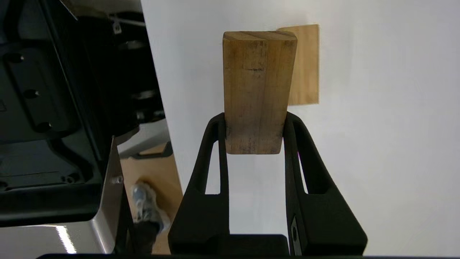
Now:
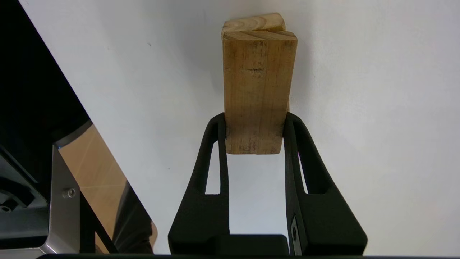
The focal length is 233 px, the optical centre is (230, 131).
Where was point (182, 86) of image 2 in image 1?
hidden
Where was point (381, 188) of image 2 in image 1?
[400, 196]
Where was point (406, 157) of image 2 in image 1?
[418, 162]
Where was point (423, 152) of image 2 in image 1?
[434, 158]
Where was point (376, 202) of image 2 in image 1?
[397, 213]
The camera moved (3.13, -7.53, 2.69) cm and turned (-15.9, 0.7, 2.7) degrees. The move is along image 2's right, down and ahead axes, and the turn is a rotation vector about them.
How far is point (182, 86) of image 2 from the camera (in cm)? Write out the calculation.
In image 1: hidden, so can't triangulate
Depth by eye ≈ 18.0 cm
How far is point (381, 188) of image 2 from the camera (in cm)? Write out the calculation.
In image 1: (400, 196)
Lens distortion: small
Without the rotation = (400, 196) rotated by (15.9, -0.7, -2.7) degrees = (392, 122)
Parallax in y = 122 − 188 = -66 px
Pixels from centre = 122 − 131 = -9 px
Depth = (focal length × move down − pixels from centre × move ahead) / parallax = (233 × (-7.53) − (-9) × 2.69) / (-66) = (-1754.49 − (-24.21)) / (-66) = -1730.28 / (-66) = 26.2 cm
